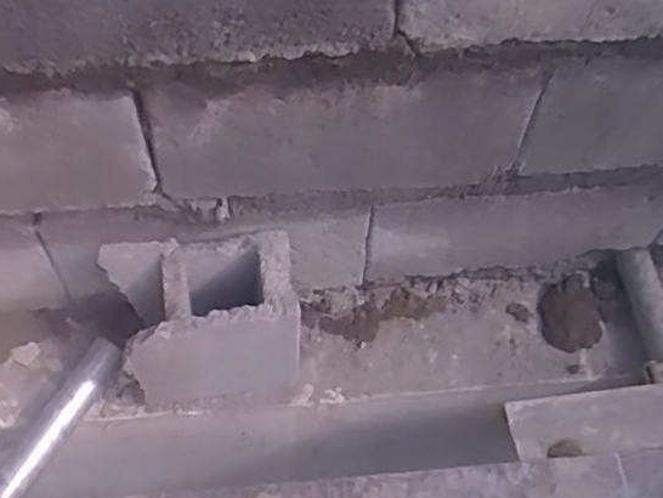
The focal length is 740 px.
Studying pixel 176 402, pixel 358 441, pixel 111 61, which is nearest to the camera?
pixel 111 61

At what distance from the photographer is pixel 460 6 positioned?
628 millimetres

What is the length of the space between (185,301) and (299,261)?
16.4 centimetres

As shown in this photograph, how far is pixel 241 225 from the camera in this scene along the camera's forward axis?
0.835 metres

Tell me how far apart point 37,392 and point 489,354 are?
56.8 centimetres

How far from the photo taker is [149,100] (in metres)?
0.677

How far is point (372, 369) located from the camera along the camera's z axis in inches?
37.12

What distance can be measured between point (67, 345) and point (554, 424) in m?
0.587

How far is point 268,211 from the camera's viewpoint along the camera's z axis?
2.731 ft

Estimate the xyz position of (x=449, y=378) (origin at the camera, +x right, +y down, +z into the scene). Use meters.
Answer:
(0.148, 0.162, 0.936)

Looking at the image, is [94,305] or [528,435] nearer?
[528,435]

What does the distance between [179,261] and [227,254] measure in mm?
57

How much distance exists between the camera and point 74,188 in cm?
76.1

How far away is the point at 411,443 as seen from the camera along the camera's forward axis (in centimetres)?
98.1

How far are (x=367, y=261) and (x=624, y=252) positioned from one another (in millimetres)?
349

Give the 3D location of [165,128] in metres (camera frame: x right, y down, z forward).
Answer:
(-0.159, -0.116, 0.711)

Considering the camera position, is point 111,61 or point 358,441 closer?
point 111,61

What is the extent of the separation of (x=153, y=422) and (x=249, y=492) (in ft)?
0.650

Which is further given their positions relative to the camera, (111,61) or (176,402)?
(176,402)

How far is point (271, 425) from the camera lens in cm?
95.8

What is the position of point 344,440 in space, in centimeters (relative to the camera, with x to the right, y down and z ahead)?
(1.7, 25.8, 99.8)

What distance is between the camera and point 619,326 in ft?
3.187

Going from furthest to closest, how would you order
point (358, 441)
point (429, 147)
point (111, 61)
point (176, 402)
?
point (358, 441), point (176, 402), point (429, 147), point (111, 61)
